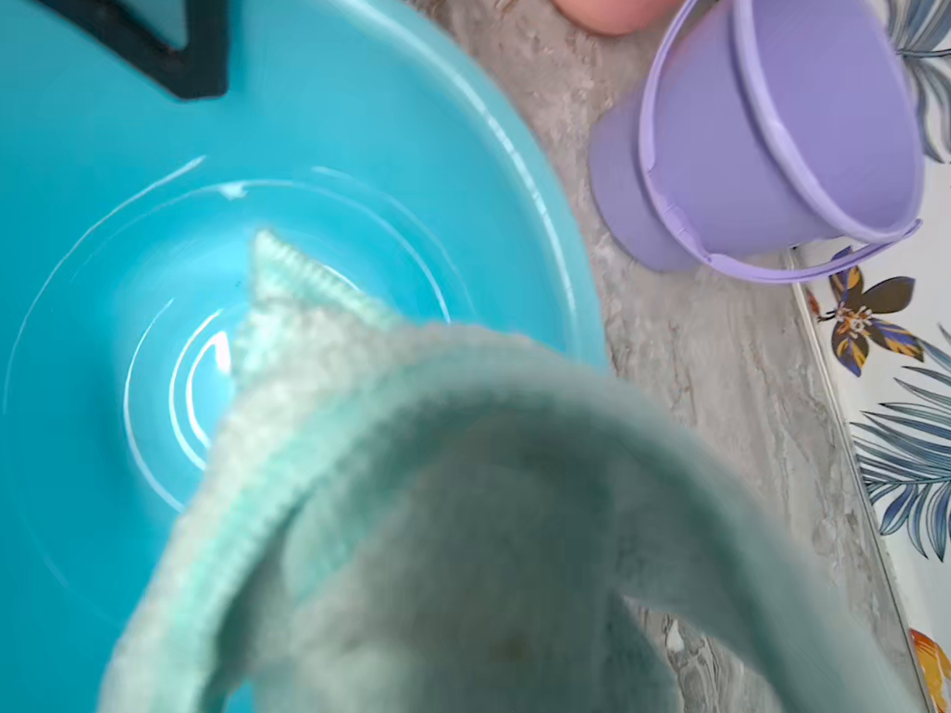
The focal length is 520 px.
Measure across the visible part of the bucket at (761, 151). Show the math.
Real size: about 22.6 cm
Opposite edges: (693, 265), (873, 14)
Apparent size = sqrt((873 - 693)^2 + (265 - 14)^2) = 309 px
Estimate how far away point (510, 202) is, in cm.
16.6
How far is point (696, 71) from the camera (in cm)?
35.2
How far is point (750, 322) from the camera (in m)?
0.553
